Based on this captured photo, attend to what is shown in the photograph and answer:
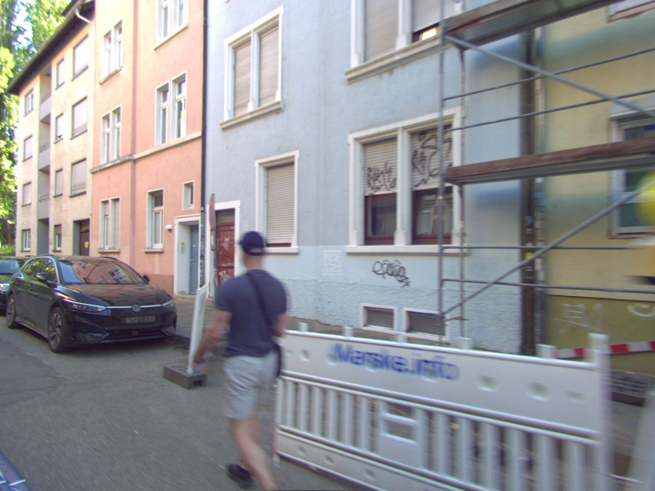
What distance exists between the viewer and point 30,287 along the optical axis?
733 cm

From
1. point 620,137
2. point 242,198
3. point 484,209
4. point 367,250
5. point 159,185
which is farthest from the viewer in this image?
point 159,185

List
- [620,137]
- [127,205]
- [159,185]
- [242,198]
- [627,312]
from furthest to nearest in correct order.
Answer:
[127,205] > [159,185] > [242,198] > [627,312] > [620,137]

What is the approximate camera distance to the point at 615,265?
5.34 meters

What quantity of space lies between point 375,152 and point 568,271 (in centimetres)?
374

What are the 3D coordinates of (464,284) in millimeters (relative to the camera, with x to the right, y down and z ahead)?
(2095, 580, 6364)

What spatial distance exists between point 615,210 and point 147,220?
1293 centimetres

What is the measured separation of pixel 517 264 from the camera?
504cm

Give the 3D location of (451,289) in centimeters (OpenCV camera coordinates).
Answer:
(195, 67, 653)

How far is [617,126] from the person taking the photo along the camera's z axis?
5311mm

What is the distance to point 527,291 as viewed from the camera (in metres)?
5.93

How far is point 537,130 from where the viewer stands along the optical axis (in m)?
5.91

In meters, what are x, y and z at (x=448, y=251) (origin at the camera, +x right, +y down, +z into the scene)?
(1.92, 0.09, 6.58)

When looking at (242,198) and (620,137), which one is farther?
(242,198)

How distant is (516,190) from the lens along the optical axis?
19.4ft

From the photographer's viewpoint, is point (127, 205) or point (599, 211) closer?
point (599, 211)

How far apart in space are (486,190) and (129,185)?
12606 mm

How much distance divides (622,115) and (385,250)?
373 centimetres

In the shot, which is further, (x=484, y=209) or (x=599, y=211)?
(x=484, y=209)

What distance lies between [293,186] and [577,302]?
595 cm

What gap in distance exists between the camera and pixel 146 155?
13726mm

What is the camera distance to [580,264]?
5.59m

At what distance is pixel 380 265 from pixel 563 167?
10.4 feet
